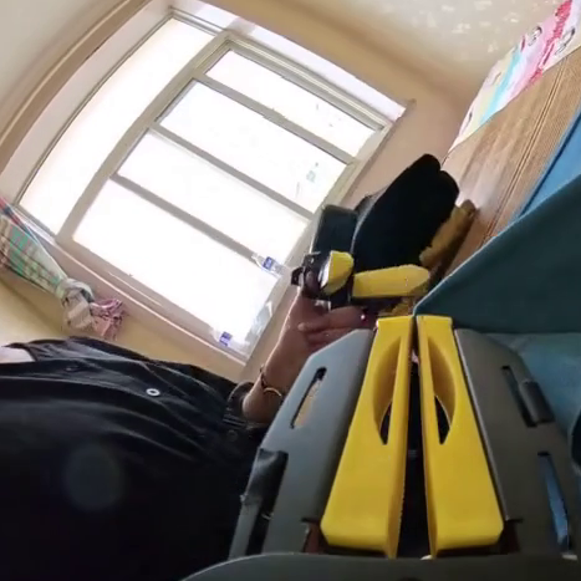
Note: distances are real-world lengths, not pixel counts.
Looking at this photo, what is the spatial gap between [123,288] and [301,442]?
219.3 centimetres

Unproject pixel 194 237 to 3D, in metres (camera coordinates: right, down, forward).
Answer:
(-0.577, -0.317, 2.102)

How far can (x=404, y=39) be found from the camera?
182.5 cm

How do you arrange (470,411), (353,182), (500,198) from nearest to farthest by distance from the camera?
(470,411) < (500,198) < (353,182)

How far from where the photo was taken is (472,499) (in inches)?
2.06

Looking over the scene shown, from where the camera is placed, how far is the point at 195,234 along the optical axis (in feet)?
6.903

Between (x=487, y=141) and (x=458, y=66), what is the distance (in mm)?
1245

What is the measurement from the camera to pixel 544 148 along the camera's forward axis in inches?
21.69

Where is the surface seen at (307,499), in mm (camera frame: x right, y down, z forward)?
(1, 41, 62)

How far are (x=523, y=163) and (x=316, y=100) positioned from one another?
1.927 m

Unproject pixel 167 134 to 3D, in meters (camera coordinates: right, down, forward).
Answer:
(-0.858, -1.004, 2.210)

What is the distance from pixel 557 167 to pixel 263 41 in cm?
244.2

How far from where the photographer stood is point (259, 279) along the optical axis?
6.706 feet

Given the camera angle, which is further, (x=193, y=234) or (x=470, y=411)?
(x=193, y=234)

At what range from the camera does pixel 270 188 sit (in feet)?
6.946

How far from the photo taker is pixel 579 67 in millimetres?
554

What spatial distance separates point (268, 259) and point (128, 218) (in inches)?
37.28

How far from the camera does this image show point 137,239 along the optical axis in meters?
2.116

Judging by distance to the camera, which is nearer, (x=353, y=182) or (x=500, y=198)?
(x=500, y=198)

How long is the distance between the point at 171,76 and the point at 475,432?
2918 mm

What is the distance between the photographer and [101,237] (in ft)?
6.974

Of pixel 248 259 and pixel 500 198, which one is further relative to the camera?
pixel 248 259

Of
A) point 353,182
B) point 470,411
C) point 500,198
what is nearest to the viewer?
point 470,411
